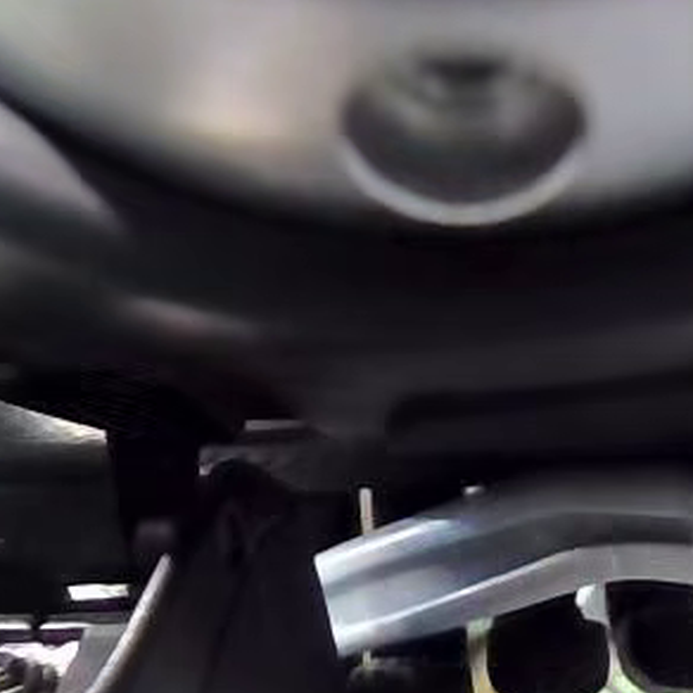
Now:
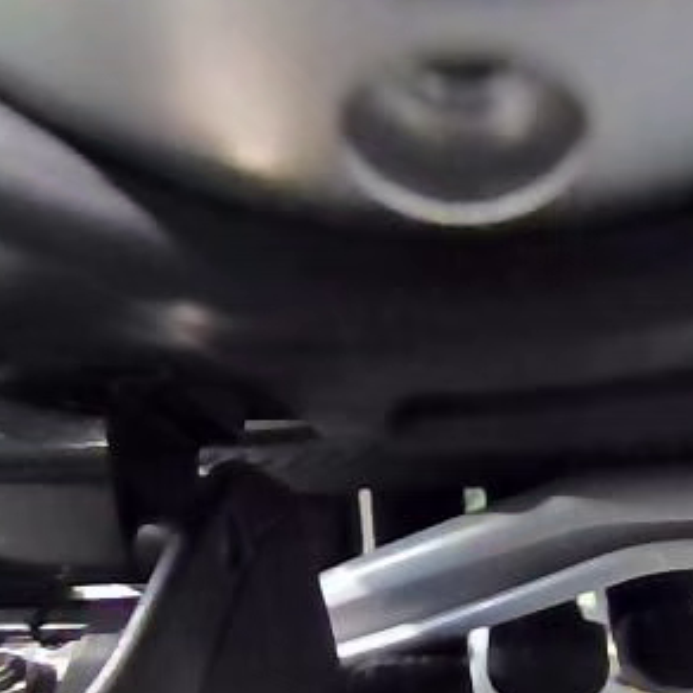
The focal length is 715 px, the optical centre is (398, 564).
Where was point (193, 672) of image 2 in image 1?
on the gripper
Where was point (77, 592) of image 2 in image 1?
moved
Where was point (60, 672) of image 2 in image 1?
on the gripper
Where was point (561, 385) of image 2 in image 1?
on the gripper
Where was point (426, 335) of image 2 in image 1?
on the gripper
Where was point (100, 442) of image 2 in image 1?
on the gripper
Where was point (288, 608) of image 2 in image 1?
on the gripper
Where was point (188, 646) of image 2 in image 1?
on the gripper
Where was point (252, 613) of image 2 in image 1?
on the gripper
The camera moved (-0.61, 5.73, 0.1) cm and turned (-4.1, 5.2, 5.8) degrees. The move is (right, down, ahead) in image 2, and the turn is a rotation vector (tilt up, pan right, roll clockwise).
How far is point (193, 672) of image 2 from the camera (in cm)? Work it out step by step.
Same point in image 1: it moves with the camera, so can't triangulate
Depth by eye ≈ 6.1 cm
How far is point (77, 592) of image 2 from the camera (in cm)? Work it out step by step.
Same point in image 1: it moved, so can't triangulate
Depth by eye ≈ 6.4 cm
